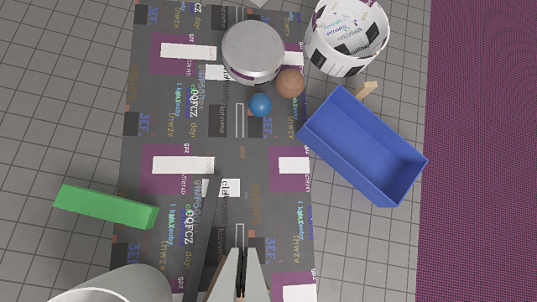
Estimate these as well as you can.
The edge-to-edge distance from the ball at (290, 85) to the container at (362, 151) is 3.1 cm.
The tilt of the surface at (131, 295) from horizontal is 90 deg.
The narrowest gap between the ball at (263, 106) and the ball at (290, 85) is 1.6 cm.
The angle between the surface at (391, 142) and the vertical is 0 deg.
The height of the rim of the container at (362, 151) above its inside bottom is 4.2 cm.
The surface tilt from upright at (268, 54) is 90 deg.
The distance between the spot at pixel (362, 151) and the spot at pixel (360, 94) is 8.0 cm.
